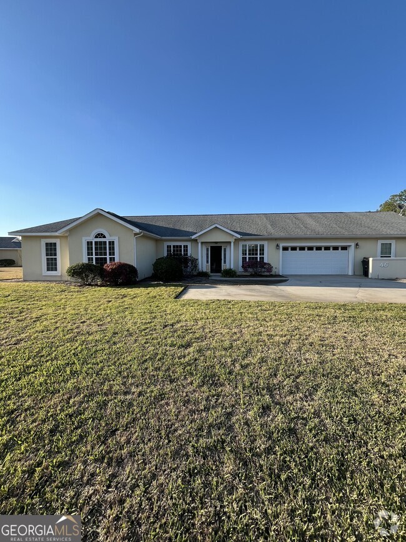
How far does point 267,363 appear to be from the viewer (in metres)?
3.51

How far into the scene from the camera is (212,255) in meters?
17.3

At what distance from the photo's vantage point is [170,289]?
384 inches

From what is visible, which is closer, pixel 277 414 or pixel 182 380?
pixel 277 414

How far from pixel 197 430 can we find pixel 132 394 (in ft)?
3.27

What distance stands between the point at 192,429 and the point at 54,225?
1610 cm

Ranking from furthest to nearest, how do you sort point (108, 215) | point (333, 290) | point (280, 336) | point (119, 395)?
point (108, 215) > point (333, 290) > point (280, 336) > point (119, 395)

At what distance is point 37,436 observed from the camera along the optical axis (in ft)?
7.22

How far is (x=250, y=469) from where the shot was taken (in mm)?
1901

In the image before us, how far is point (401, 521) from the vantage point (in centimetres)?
152

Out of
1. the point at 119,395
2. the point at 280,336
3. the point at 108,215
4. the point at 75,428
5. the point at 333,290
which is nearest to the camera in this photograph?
the point at 75,428

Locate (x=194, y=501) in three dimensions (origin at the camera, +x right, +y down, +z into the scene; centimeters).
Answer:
(-6, 172, 164)

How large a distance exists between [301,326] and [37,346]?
18.1 feet

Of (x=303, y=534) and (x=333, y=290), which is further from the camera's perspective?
(x=333, y=290)

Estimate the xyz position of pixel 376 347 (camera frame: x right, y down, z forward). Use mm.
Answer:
(3209, 1417, 4051)

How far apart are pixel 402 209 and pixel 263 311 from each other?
5257cm

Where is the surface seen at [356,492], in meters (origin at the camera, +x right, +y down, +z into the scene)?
(1.19, 1.71, 1.70)

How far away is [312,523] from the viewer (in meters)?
1.52

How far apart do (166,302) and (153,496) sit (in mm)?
5903

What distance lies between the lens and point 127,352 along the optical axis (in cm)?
389

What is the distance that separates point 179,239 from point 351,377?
46.2ft

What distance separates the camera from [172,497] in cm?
167

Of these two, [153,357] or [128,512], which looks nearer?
[128,512]
